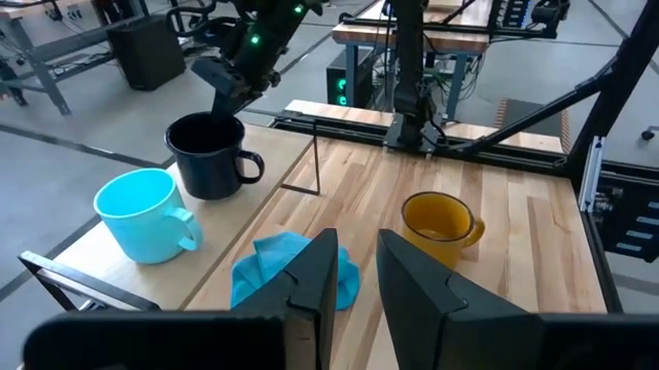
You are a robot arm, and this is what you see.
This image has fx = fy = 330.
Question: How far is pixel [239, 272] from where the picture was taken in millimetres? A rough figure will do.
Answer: 553 millimetres.

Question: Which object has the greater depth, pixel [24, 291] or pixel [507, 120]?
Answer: Pixel [507, 120].

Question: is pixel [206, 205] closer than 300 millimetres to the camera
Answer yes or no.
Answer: No.

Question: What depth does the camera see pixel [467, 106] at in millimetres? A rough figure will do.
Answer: 2724 millimetres.

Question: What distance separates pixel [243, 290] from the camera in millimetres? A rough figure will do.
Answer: 534 millimetres.

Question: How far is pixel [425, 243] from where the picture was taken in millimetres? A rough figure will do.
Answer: 508 millimetres.

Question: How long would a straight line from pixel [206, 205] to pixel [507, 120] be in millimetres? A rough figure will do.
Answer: 2574 millimetres.

